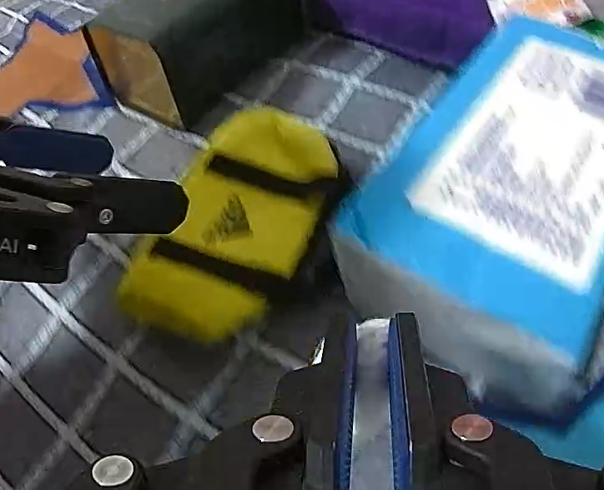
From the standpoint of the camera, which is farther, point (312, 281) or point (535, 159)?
point (312, 281)

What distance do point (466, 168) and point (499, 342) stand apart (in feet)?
0.194

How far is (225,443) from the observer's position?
0.075 metres

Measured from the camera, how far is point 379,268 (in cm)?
16.1

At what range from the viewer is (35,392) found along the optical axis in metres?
0.201

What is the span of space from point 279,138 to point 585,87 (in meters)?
0.135

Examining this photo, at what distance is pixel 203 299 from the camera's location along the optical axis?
0.194 metres

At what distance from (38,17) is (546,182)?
0.445 metres

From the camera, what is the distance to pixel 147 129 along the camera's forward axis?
0.935 feet

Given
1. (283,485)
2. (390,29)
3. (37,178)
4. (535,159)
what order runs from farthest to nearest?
(390,29), (535,159), (37,178), (283,485)

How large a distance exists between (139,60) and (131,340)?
0.465 feet

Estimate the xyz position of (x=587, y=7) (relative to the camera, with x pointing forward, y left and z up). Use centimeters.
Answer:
(25.9, -17.5, 14.7)

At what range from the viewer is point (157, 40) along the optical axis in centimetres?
23.3

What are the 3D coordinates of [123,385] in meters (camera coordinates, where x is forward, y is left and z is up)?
(0.199, 0.074, -0.058)

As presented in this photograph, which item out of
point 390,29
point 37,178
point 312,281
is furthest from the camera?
point 390,29

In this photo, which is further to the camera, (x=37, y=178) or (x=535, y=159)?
(x=535, y=159)

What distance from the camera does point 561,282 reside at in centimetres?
13.8

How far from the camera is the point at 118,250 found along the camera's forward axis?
0.237m

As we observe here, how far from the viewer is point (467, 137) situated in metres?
0.173

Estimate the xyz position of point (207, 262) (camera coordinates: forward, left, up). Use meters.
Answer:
(0.200, 0.037, -0.007)

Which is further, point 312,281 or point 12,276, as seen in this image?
point 312,281

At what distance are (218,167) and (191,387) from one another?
0.096 meters

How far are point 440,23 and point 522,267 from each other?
172 millimetres
